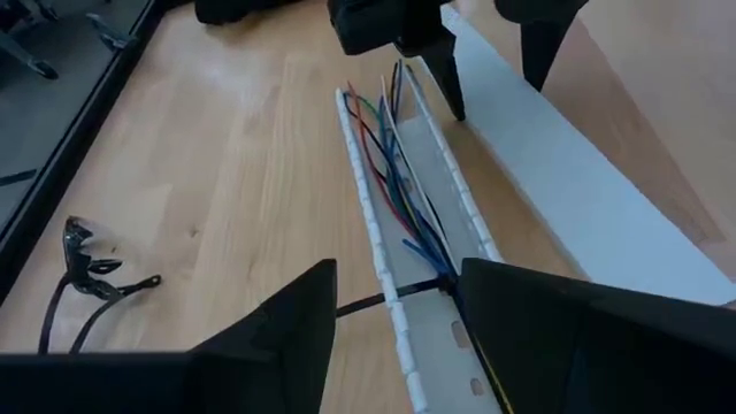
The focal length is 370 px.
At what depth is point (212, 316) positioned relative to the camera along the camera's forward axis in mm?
230

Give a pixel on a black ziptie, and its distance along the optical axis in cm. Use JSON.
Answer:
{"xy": [368, 303], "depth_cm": 20.5}

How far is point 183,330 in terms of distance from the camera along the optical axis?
23.0cm

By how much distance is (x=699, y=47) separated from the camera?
0.811ft

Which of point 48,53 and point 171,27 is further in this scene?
point 48,53

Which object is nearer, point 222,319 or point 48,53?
point 222,319

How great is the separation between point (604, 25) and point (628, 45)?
30 millimetres

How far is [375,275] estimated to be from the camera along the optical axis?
216 mm

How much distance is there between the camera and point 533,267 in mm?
195

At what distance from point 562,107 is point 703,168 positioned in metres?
0.085

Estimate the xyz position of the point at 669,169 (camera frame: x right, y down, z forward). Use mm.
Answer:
(166, -22, 204)

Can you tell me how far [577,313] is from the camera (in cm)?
6.4

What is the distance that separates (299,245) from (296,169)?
0.224 ft

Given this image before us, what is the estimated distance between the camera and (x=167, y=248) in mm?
273

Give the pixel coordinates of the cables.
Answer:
[397, 173]

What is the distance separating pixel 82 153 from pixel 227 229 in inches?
9.01

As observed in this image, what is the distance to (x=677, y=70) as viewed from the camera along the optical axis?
0.241 metres

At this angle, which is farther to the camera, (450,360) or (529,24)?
(529,24)

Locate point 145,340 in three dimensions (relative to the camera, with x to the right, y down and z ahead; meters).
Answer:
(-0.143, 0.083, 0.234)
